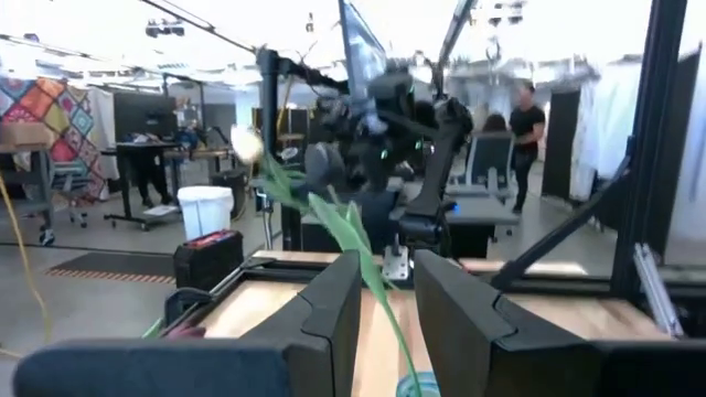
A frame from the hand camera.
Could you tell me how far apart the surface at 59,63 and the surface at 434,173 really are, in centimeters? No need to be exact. 573 centimeters
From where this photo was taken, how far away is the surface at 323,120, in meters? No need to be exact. 0.48 meters
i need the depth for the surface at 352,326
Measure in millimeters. 82 millimeters
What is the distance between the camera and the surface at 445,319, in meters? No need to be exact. 0.08 meters
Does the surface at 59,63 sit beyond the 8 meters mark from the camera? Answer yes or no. no
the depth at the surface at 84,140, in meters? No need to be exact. 4.46 meters
